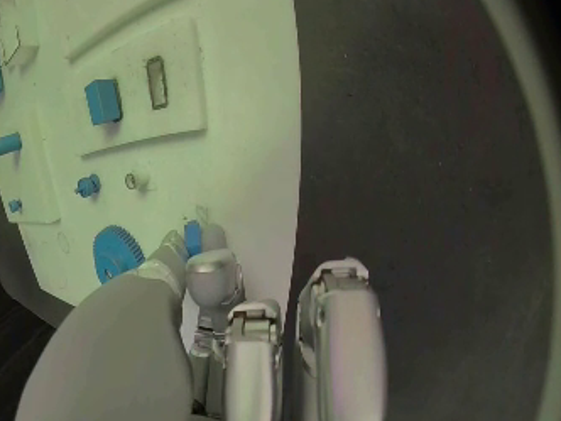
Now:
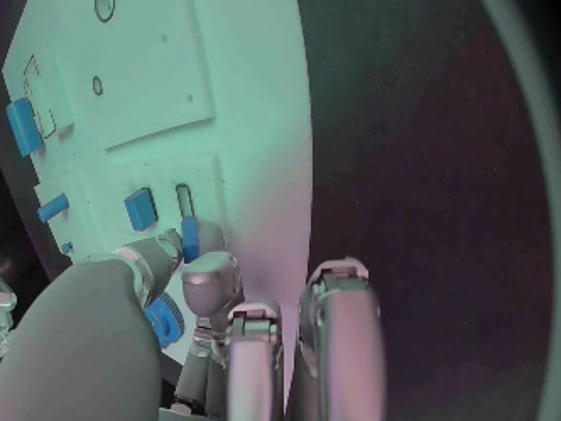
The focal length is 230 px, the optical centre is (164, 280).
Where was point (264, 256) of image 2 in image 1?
[251, 130]
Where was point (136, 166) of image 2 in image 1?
[102, 59]
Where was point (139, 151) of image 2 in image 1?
[107, 47]
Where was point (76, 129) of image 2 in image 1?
[41, 52]
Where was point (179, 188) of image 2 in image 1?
[151, 64]
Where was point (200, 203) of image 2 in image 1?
[174, 73]
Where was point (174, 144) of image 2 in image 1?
[148, 25]
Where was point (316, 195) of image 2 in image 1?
[306, 45]
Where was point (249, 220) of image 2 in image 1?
[232, 88]
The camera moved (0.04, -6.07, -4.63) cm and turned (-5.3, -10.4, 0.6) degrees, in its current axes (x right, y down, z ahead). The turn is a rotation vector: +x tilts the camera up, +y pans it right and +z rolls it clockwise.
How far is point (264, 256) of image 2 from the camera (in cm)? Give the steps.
Same point in image 1: (251, 130)
Lens distortion: too large to triangulate
Estimated depth ≈ 13.7 cm
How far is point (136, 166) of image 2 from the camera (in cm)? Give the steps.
Same point in image 1: (102, 59)
Lens distortion: too large to triangulate
Estimated depth ≈ 16.4 cm
